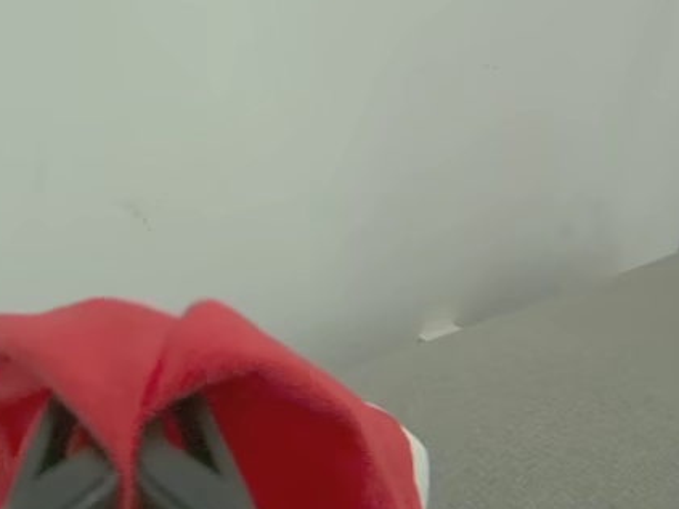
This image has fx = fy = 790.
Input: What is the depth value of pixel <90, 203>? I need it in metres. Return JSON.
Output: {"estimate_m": 0.71}
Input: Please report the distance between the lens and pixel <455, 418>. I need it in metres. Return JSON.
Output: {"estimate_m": 0.67}
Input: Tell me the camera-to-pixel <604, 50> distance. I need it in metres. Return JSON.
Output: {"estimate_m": 1.33}
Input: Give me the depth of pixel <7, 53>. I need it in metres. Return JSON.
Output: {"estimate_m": 0.60}
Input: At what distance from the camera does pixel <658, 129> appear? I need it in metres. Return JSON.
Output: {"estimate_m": 1.59}
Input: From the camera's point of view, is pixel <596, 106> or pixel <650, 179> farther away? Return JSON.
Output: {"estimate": "pixel <650, 179>"}
